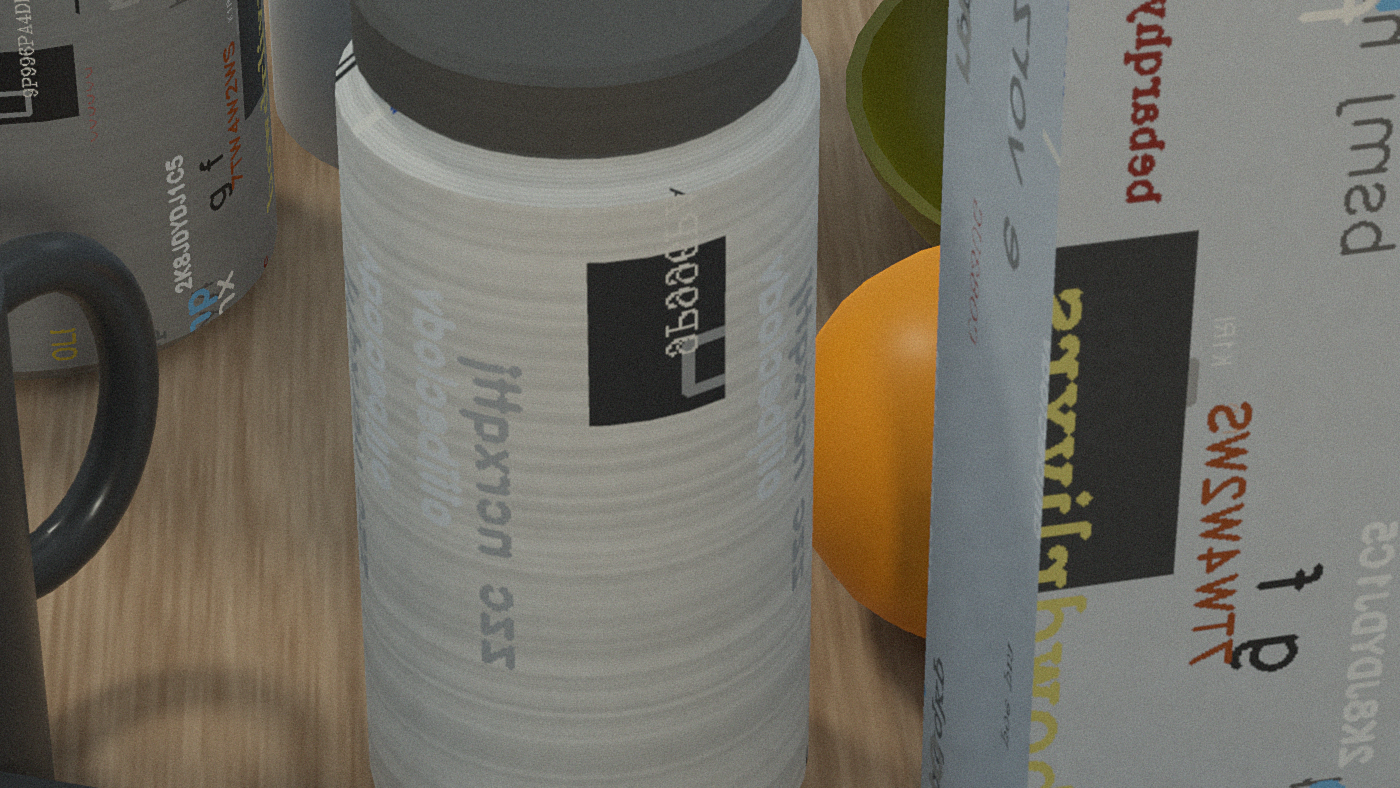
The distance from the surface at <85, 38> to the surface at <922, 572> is 176 millimetres.
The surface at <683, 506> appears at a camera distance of 688 millimetres.
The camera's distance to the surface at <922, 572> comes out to 754 millimetres.
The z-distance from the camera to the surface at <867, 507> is 753 millimetres.
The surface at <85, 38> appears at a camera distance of 806 millimetres.
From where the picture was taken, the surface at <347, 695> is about 775 millimetres away.
